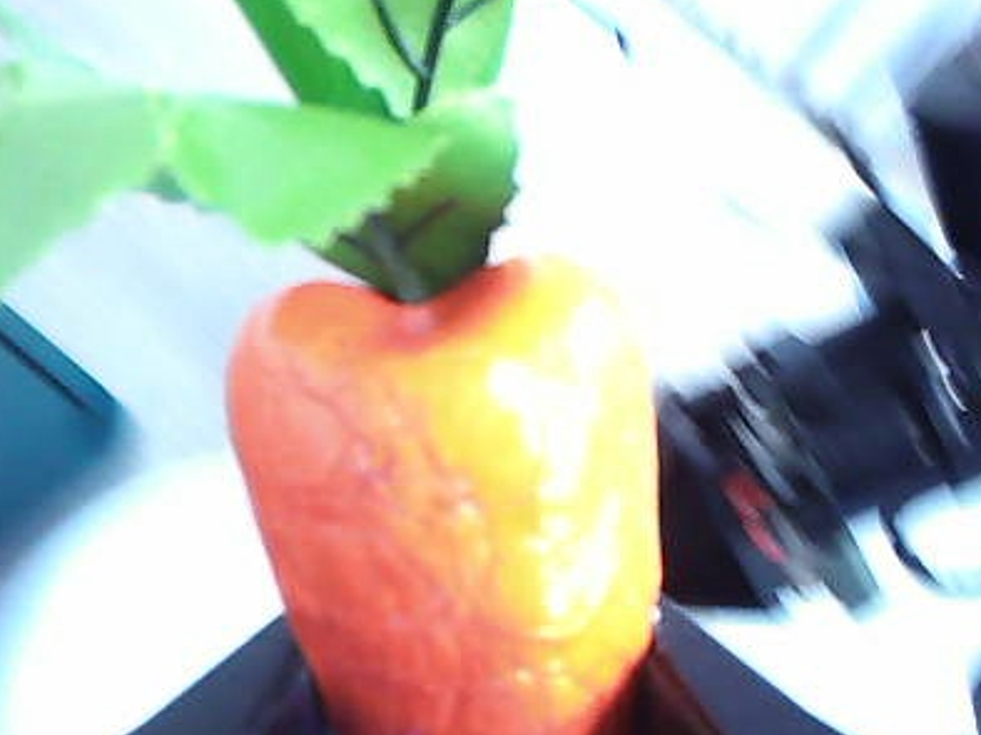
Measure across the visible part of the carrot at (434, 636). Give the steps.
Physical size ≈ 3.4 cm
Edge pixels: (302, 652), (655, 612)
Size in pixels = √((655 - 302)² + (652 - 612)²) = 355 px
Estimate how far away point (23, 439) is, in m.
0.429
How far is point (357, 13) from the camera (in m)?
0.084
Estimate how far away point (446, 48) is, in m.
0.085
